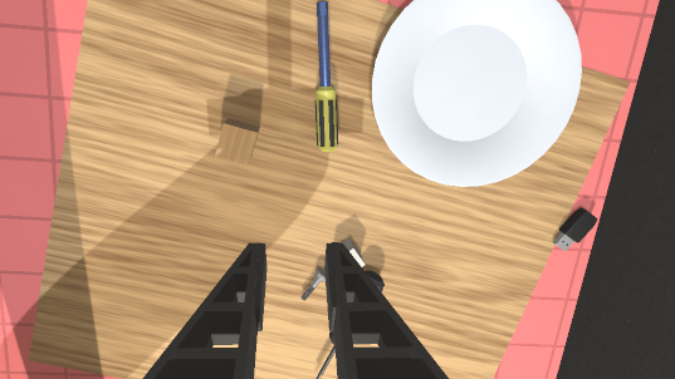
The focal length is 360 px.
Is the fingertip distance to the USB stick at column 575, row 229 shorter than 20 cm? no
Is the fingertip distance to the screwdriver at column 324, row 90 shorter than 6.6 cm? no
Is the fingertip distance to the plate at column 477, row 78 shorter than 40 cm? yes
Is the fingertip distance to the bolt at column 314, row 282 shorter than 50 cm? yes
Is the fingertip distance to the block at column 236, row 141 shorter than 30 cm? yes
